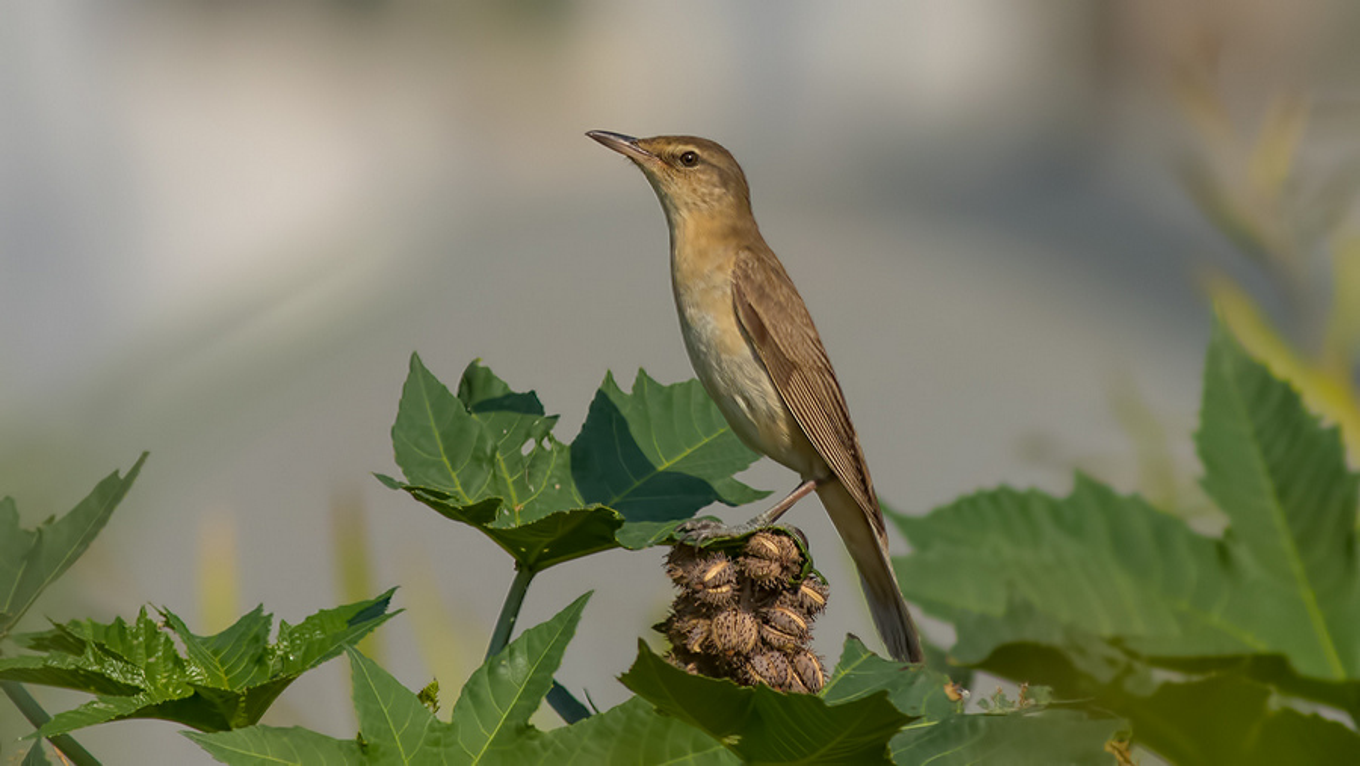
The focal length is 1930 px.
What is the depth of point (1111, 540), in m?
0.245
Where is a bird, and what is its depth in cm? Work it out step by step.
Pixel: (763, 361)
Edge pixels: (659, 139), (908, 660)
Span in pixels = √((908 - 659)² + (660 - 139)²) = 577 px
Real span ≈ 16.5 cm
Distance = focal length × real span / span in pixels = 1930 × 16.5 / 577 = 55.2 cm
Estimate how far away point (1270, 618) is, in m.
0.245
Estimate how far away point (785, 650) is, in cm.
31.9
